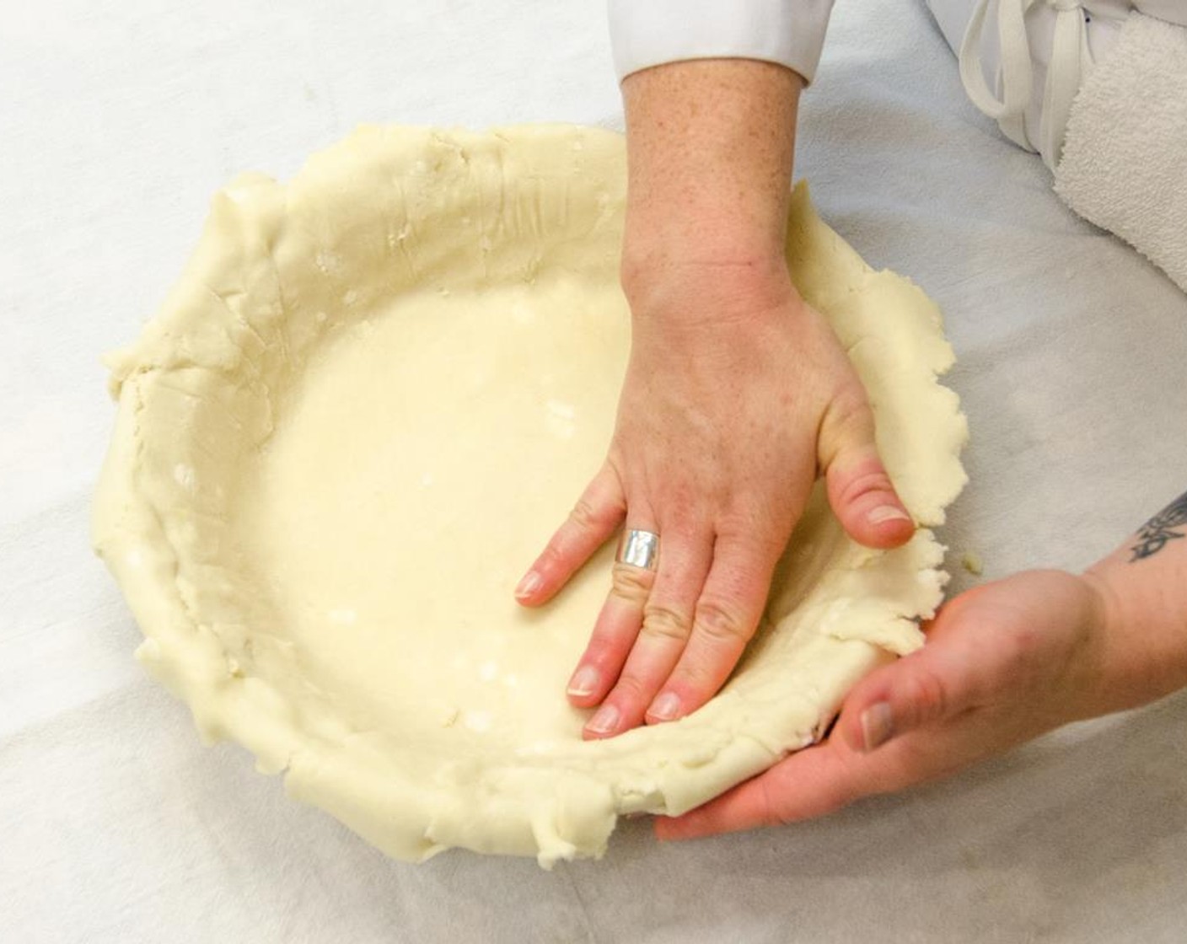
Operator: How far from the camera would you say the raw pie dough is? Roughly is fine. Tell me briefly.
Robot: 547 millimetres or so.
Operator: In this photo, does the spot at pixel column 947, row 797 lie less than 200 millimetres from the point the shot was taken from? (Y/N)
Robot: N.
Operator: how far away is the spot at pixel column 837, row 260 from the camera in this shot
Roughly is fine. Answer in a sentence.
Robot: That's 521 millimetres.
